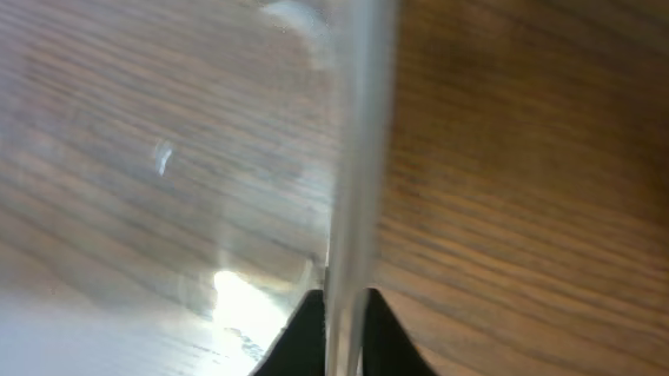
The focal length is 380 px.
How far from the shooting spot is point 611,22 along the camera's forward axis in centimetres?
16.7

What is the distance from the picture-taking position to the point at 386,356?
6.2 centimetres

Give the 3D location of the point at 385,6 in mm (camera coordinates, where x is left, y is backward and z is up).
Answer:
(-24, -175, 85)

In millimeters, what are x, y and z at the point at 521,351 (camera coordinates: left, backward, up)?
(-89, -181, -78)

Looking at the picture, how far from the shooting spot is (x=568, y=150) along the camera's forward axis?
0.173 metres

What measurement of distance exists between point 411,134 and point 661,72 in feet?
0.376

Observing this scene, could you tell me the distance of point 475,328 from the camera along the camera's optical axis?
182 millimetres

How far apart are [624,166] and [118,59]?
247 millimetres

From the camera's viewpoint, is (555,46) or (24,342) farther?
(24,342)

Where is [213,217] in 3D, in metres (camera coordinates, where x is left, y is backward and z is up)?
(0.059, -0.190, -0.014)

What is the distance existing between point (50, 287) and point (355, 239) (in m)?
0.161

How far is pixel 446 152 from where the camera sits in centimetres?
17.8

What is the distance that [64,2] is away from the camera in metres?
0.189

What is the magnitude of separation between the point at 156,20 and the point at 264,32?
55 mm

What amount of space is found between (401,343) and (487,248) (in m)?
0.128

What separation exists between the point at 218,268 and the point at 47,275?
0.301ft

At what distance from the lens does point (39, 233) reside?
0.651ft

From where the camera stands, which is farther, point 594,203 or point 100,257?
point 100,257

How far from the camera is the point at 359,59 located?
17.8 centimetres

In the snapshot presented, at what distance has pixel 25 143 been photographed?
0.196m
